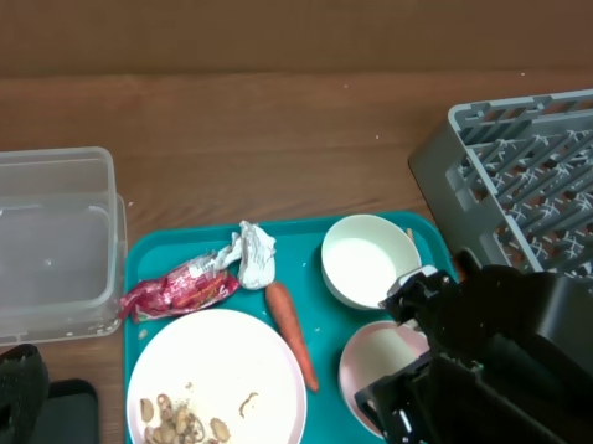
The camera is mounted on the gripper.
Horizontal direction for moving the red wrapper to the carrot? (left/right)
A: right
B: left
A
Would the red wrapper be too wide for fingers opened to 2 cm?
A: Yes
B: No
A
